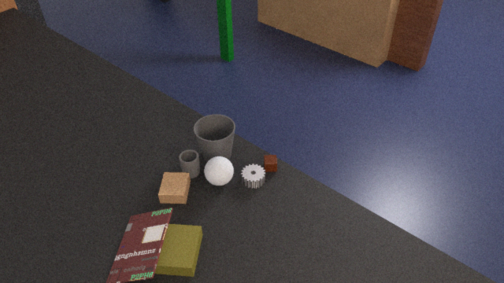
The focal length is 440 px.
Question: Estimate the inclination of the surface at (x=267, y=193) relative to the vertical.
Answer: 90 degrees.

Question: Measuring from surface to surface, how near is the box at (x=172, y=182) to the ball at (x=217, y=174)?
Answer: 0.033 m.

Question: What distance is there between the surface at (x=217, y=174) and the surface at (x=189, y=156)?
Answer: 0.100 m.

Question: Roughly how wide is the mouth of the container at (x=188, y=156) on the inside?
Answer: 0.034 m.

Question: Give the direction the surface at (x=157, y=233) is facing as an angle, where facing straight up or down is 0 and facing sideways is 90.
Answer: 22 degrees.

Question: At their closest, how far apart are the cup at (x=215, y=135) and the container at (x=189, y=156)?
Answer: 0.015 m.

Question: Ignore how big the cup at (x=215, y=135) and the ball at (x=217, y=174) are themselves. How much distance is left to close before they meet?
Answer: 0.013 m.

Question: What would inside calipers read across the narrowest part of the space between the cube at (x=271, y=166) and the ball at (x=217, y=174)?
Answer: 0.070 m.

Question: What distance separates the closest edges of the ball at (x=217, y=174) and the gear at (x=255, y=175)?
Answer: 0.017 m.

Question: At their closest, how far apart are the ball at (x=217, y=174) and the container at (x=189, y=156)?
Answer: 0.019 m.

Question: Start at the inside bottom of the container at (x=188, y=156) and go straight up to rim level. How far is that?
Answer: 0.046 m.

